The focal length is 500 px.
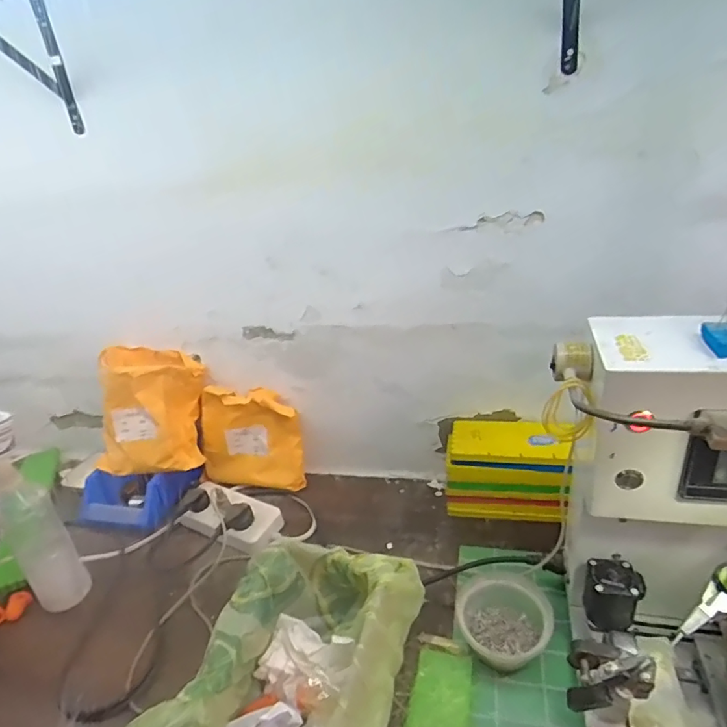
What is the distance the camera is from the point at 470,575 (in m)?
0.63

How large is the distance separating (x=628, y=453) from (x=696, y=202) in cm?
30.2

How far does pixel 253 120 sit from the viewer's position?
62.6 cm

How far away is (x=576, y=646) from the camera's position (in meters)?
0.41

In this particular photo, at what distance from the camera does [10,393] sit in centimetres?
93.5

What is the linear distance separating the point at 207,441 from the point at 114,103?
0.49 metres

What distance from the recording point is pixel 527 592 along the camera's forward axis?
1.785 feet

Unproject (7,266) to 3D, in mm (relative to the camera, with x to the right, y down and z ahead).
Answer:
(-645, -175, 908)

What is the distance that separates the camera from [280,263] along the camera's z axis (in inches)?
27.66

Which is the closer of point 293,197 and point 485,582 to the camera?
point 485,582

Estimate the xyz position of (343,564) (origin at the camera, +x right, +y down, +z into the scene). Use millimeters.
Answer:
(-22, 217, 544)

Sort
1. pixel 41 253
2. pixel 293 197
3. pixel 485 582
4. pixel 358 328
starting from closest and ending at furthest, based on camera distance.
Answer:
pixel 485 582 → pixel 293 197 → pixel 358 328 → pixel 41 253

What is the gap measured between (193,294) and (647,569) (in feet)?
2.20

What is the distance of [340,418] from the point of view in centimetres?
80.8

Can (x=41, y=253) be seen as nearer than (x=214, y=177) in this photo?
No

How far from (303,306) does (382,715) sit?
48.8cm

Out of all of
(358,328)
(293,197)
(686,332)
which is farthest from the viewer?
(358,328)

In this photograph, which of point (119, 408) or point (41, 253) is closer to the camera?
point (119, 408)

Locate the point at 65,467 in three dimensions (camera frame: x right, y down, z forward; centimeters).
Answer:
(-54.6, 19.0, 91.6)

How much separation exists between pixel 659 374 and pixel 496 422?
341 mm

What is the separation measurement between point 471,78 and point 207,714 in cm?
66.7

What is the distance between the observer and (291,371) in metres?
0.78

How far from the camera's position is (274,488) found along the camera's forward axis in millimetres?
812
